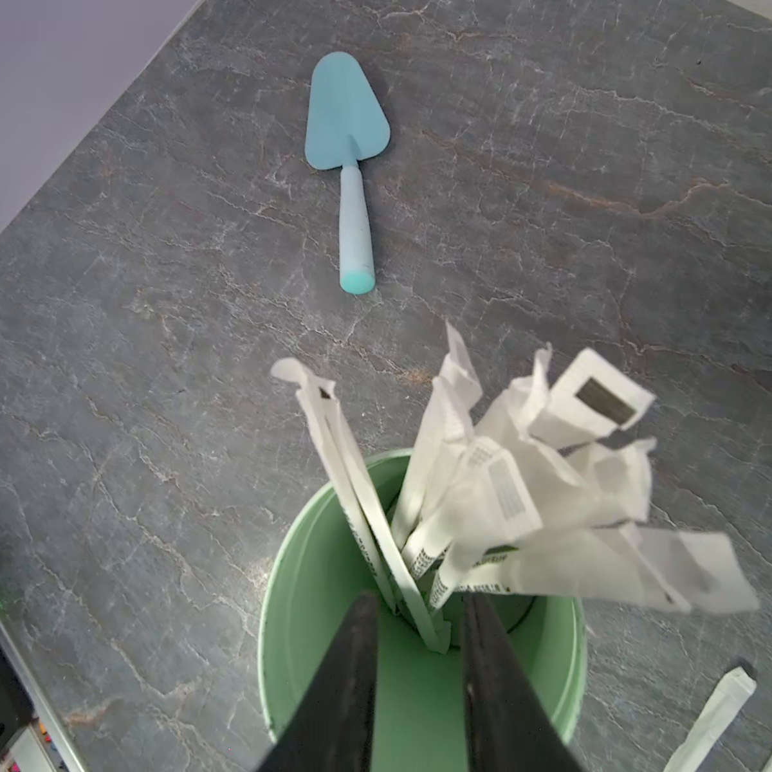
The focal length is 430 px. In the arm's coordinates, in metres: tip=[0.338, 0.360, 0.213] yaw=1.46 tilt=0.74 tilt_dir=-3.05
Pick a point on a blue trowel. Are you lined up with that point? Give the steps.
Blue trowel: at (349, 140)
Where the gripper would land, going straight down: (471, 541)
Error right in the image ~ -0.091 m
Error up in the image ~ 0.291 m
Image right, in the arm's axes = (cos(yaw), sin(yaw)) = (cos(1.46), sin(1.46)) = (0.111, 0.994)
Image up, in the arm's axes = (-sin(yaw), cos(yaw)) = (-0.994, 0.111)
Move = error right * image right + error up * image up = -0.091 * (0.111, 0.994) + 0.291 * (-0.994, 0.111) = (-0.299, -0.058) m
New position = tip + move = (0.338, 0.360) + (-0.299, -0.058) = (0.039, 0.302) m
Length of the move = sqrt((-0.299)**2 + (-0.058)**2) = 0.305 m
Lined up (within 0.02 m)? 0.305 >= 0.02, so no
